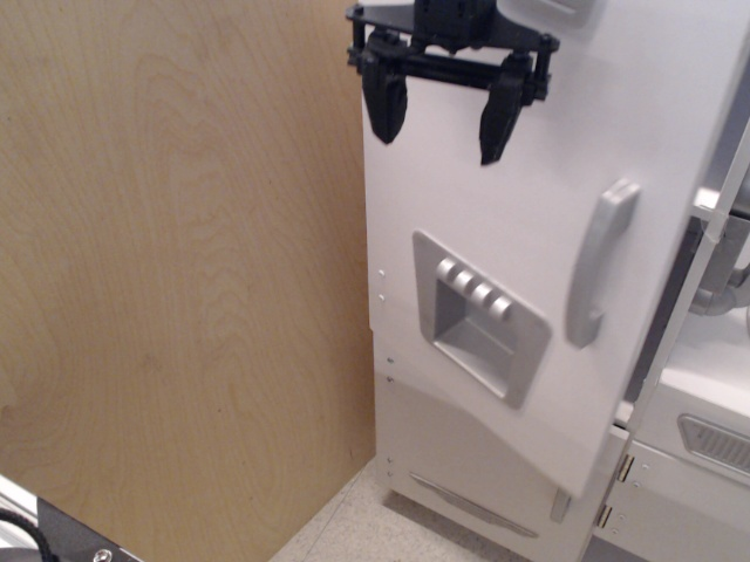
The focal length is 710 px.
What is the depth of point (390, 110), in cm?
37.1
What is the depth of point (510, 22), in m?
0.335
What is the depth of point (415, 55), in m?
0.350
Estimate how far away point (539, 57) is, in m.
0.324
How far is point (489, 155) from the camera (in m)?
0.358
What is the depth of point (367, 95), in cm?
36.1
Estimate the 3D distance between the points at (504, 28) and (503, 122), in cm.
4.3
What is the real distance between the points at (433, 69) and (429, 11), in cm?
3.3
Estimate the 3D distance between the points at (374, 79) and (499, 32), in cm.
6.4
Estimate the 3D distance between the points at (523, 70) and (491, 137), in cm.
3.6
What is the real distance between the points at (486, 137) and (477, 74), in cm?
3.1
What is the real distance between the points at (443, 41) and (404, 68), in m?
0.032
